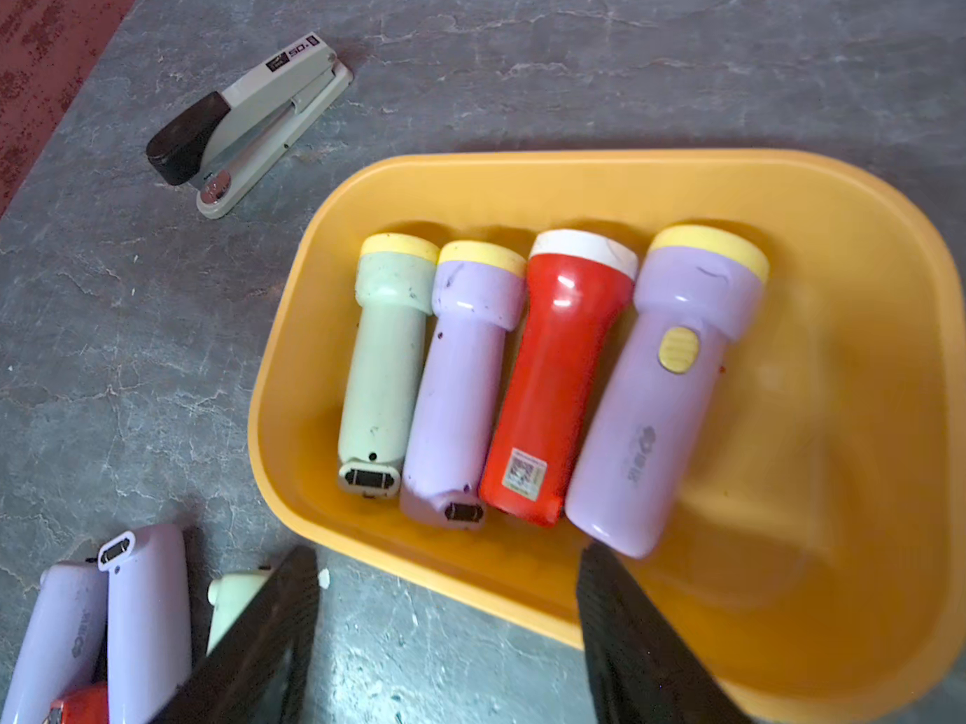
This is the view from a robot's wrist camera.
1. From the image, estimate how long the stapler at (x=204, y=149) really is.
It's about 13.9 cm long.
